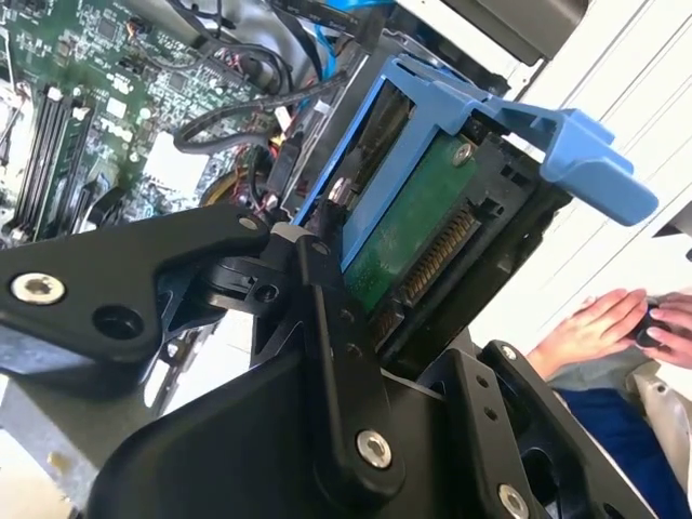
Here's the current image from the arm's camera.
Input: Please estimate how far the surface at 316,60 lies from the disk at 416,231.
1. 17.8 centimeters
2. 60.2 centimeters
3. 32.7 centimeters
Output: 1
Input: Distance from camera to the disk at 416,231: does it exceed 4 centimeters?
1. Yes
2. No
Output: 1
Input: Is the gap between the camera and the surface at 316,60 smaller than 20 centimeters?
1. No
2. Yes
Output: 1
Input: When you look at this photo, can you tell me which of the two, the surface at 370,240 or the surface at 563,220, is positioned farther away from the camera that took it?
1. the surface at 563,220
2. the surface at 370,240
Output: 1
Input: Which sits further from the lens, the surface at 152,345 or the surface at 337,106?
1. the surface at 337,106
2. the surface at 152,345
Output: 1
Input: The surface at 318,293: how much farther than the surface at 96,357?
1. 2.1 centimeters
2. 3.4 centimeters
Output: 2
